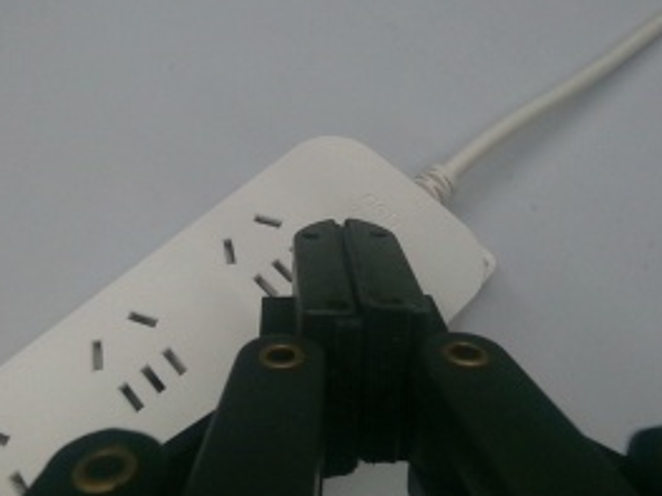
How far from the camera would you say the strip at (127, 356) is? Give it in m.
0.131 meters
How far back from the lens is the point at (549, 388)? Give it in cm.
16.6 centimeters
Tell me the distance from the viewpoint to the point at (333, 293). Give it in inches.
3.3 inches
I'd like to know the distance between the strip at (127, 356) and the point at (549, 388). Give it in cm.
11.9 centimeters
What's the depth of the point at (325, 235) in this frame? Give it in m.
0.107 meters
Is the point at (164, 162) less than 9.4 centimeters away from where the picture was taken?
No
